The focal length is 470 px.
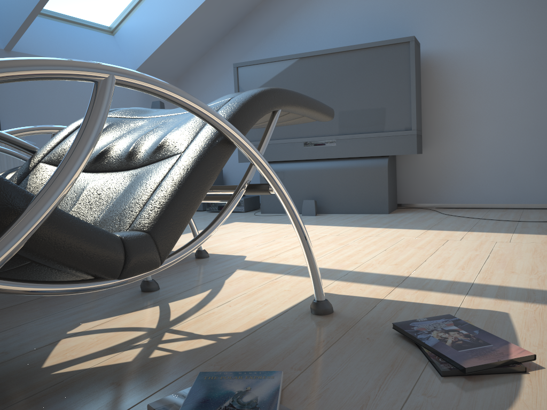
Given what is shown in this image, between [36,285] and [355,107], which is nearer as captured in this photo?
[36,285]

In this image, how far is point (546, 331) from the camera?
1282 mm

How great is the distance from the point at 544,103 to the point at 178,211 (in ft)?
12.2

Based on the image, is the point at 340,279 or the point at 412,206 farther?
the point at 412,206

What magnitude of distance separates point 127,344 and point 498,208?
3554 millimetres

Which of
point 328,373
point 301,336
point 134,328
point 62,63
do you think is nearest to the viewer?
point 62,63

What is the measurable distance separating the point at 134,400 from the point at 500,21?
404 cm

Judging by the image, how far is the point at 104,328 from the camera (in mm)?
1483

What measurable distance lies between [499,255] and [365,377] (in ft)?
4.74

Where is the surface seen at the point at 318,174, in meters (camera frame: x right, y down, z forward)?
(0.41, -0.27, 4.25)

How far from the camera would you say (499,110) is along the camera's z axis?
12.9ft

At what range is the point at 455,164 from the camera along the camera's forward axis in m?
4.15

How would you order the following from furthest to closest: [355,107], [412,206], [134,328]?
[412,206]
[355,107]
[134,328]

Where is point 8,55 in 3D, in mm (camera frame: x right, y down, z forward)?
(-2160, -1223, 3866)

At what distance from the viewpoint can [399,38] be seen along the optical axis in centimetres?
387

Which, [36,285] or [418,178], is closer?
[36,285]

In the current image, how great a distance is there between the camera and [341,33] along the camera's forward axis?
14.9ft

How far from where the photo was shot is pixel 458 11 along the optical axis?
158 inches

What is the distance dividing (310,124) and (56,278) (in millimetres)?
3566

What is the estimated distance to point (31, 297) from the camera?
1895 millimetres

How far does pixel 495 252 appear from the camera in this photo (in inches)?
90.5

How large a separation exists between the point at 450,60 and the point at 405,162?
3.12ft

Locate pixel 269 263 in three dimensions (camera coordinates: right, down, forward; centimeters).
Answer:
(-2, 29, 231)
